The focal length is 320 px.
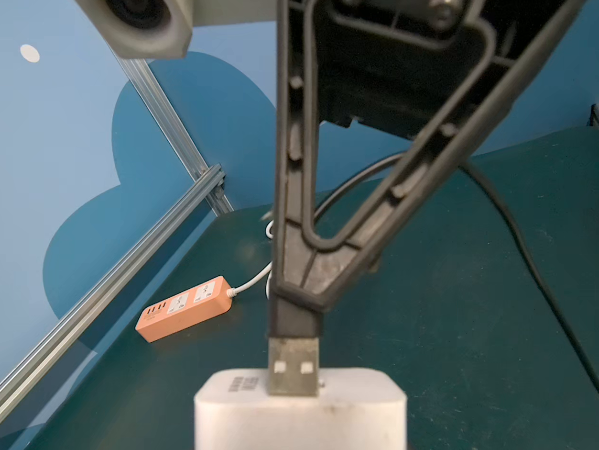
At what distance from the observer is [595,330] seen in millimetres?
242

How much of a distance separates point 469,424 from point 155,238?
22.31 inches

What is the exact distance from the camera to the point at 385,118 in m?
0.093

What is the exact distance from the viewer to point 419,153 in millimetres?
66

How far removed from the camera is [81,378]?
489 mm

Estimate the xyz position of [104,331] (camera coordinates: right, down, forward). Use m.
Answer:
(-0.335, 0.172, 0.538)

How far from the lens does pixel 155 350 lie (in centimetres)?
44.9

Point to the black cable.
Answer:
[534, 272]

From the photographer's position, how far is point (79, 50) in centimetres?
59.3

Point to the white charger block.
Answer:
(299,446)

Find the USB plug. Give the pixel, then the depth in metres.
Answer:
(294, 369), 0.066 metres

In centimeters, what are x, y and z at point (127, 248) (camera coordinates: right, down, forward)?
(-32.5, 4.4, 60.4)

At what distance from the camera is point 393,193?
0.220ft

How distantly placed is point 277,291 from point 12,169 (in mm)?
606

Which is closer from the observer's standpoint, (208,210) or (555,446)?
(555,446)

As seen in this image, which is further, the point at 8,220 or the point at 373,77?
the point at 8,220

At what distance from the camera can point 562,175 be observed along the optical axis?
0.384 metres

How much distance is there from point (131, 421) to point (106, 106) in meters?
0.517

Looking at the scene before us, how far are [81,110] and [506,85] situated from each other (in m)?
0.684
